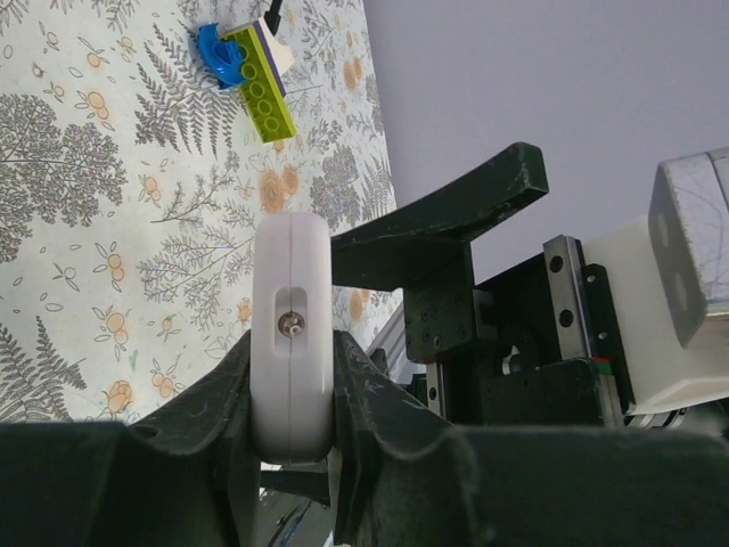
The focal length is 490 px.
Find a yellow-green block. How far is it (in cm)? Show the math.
Position in the image: (261, 94)
Edge pixels: (237, 30), (278, 139)
Apparent span = sqrt((278 - 237)**2 + (139 - 30)**2) = 116 px
Physical span ~ 9.6 cm
Distance = focal length * physical span / apparent span = 490 * 9.6 / 116 = 40.6 cm
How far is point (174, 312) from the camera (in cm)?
33.6
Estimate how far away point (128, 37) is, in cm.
31.2
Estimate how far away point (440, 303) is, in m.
0.218
